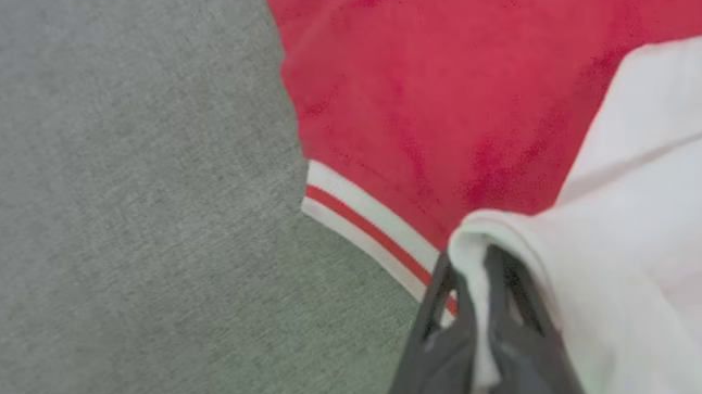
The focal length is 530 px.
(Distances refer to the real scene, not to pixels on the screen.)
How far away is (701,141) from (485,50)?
80 mm

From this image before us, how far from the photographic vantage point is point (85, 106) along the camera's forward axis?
0.790 feet

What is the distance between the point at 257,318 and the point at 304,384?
2.8 cm

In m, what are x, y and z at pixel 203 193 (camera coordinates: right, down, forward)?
(-0.052, -0.001, 0.213)

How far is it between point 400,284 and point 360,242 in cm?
2.0

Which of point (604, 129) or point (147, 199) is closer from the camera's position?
point (604, 129)

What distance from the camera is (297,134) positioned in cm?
20.4

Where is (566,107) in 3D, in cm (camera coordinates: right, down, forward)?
(7.3, -3.1, 17.3)

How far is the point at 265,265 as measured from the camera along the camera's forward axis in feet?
0.652

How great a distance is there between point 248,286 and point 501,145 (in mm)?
100

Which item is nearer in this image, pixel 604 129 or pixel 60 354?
pixel 604 129

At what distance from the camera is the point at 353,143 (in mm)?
192

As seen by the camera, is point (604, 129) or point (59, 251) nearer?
point (604, 129)

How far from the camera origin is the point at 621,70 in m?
0.165

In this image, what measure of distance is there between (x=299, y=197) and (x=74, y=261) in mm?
91

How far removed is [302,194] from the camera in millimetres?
199

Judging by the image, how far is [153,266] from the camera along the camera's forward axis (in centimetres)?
21.4

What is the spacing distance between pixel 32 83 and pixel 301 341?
16.4 cm

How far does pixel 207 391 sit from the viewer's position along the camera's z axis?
0.198m

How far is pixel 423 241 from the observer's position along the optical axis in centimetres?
17.9

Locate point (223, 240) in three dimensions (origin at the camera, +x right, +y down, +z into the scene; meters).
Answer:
(-0.044, 0.015, 0.206)
